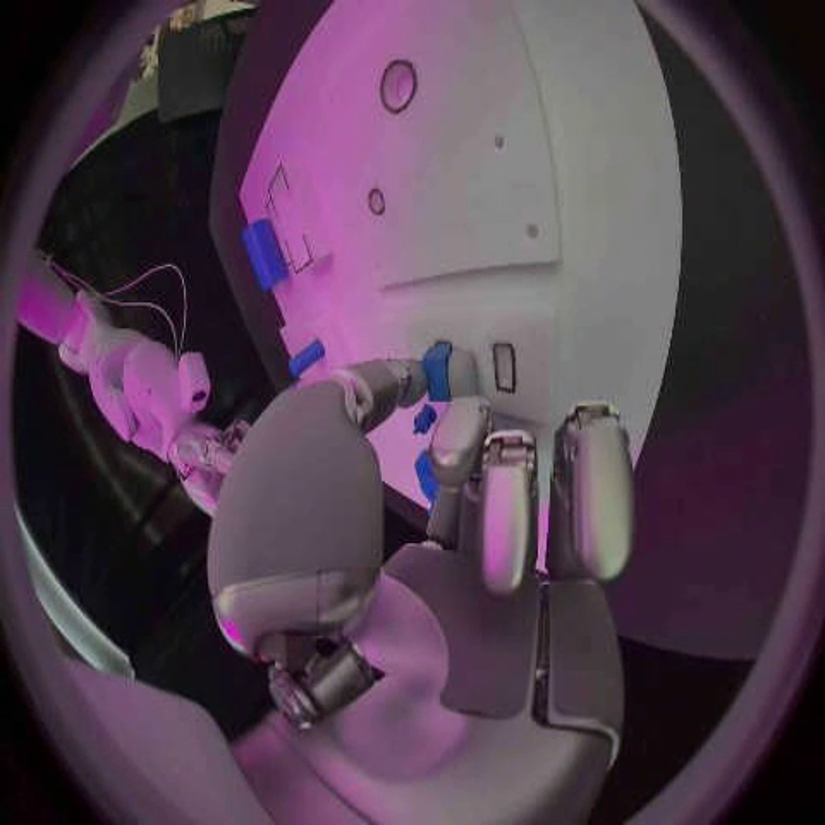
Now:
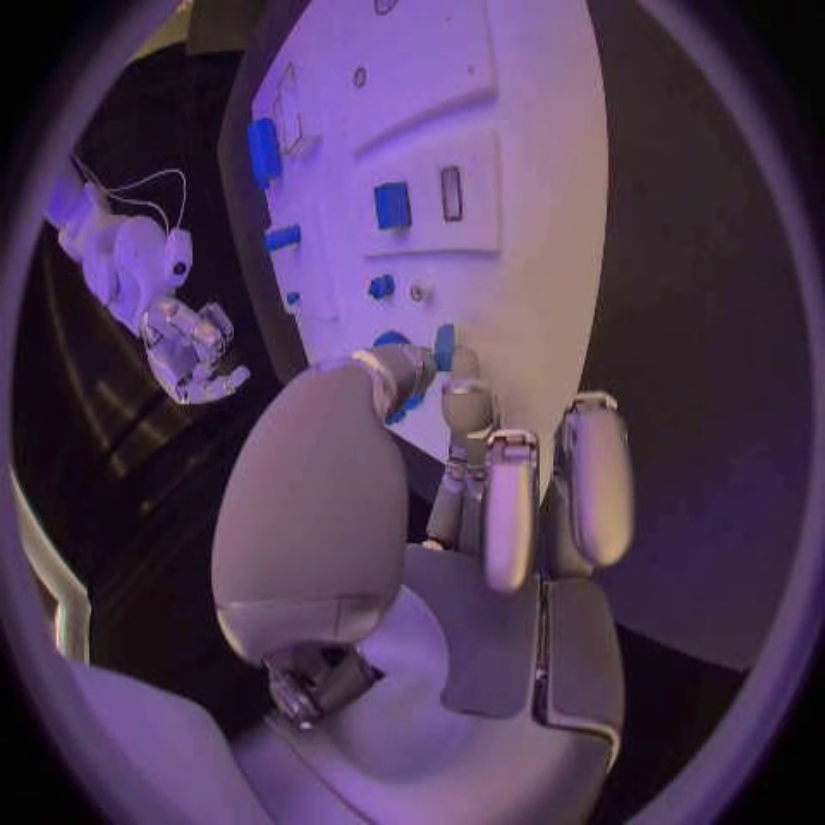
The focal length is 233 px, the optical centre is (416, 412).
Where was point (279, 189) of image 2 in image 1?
[290, 294]
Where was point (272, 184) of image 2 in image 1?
[280, 286]
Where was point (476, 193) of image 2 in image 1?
[532, 372]
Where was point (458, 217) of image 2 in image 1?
[510, 389]
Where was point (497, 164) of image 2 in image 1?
[555, 343]
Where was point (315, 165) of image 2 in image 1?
[331, 285]
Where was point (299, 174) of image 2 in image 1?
[313, 287]
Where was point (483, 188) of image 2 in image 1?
[539, 368]
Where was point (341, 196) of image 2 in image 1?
[369, 328]
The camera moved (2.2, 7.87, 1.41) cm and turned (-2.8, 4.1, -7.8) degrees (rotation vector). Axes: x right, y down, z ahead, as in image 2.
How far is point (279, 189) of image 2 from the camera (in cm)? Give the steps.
Match in image 1: (290, 294)
Lens distortion: too large to triangulate
Depth by eye ~ 21.2 cm
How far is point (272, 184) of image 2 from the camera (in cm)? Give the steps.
Match in image 1: (280, 286)
Lens distortion: too large to triangulate
Depth by eye ~ 21.8 cm
